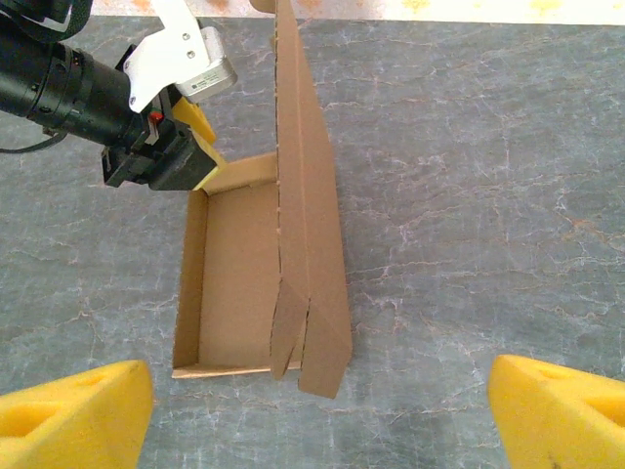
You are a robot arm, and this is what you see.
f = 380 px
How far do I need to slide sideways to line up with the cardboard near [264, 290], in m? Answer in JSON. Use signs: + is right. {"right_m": -0.050}
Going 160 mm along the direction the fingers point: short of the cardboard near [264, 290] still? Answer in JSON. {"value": true}
